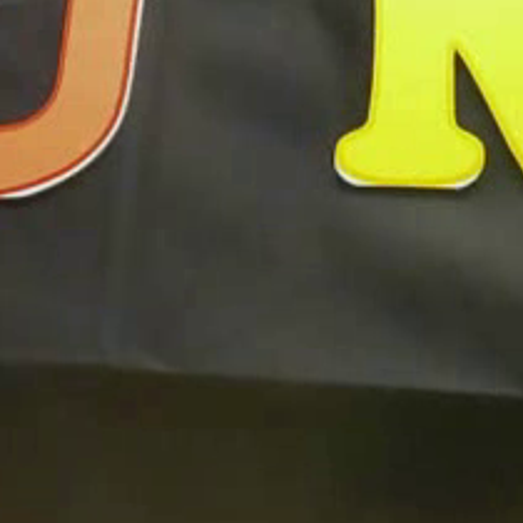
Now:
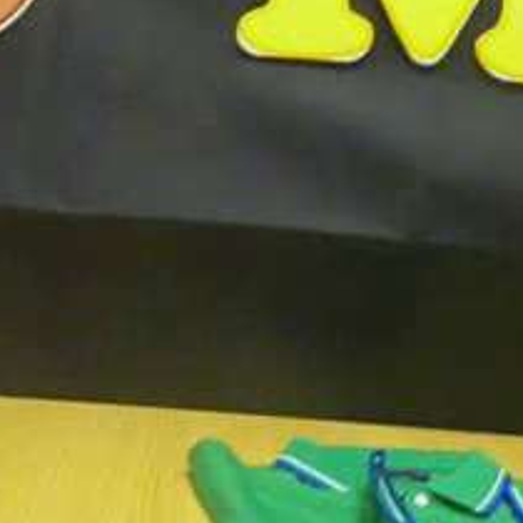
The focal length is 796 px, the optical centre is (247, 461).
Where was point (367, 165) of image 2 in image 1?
[486, 309]
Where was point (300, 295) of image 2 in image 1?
[420, 457]
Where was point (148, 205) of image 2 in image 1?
[251, 361]
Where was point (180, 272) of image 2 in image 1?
[290, 433]
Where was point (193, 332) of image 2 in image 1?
[305, 497]
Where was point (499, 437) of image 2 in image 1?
out of view
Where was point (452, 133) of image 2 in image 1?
out of view
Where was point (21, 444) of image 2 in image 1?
out of view
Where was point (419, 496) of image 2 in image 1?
out of view
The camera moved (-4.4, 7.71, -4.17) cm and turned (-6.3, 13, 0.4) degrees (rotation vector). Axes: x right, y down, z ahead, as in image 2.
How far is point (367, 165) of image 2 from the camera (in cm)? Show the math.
Match in image 1: (486, 309)
Lens distortion: too large to triangulate
Estimated depth: about 53.7 cm
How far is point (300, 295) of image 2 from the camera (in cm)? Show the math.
Match in image 1: (420, 457)
Lens distortion: too large to triangulate
Estimated depth: about 57.8 cm
